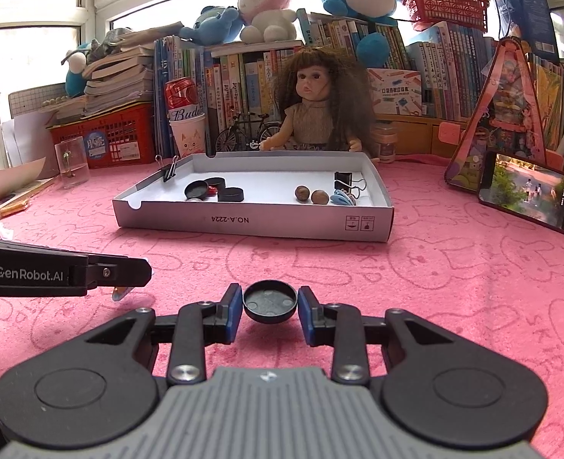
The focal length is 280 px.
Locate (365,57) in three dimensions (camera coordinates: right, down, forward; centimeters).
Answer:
(17.7, -35.4, 49.4)

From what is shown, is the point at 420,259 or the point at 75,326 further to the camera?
the point at 420,259

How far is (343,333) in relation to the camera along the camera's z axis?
0.254 feet

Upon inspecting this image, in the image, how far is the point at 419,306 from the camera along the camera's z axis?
18.0 centimetres

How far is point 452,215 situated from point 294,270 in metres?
0.219

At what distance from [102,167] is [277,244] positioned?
63.8 centimetres

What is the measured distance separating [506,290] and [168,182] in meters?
0.446

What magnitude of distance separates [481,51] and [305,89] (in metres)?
0.452

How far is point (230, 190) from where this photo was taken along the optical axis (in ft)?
1.190

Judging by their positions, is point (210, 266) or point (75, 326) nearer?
point (75, 326)

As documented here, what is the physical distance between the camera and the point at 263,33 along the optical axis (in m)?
0.527

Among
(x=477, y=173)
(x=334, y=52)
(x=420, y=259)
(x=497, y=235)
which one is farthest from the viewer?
(x=334, y=52)

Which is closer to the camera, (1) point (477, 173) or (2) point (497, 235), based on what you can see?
(2) point (497, 235)

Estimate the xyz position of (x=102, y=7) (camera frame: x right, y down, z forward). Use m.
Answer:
(-0.639, -0.800, 0.629)

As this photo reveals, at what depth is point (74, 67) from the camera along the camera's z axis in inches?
20.95

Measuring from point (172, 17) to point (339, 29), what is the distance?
1.764 feet

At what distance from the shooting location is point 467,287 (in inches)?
7.48

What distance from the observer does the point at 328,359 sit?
0.149 m

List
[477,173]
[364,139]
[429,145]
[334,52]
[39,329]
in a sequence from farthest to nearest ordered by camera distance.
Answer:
[429,145] > [364,139] > [334,52] > [477,173] > [39,329]

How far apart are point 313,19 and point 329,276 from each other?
59.1 cm

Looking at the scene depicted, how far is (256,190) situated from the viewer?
38.9cm

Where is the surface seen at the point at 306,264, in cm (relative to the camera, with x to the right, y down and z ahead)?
(2.0, 2.9, 23.5)

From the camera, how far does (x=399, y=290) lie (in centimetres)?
19.8
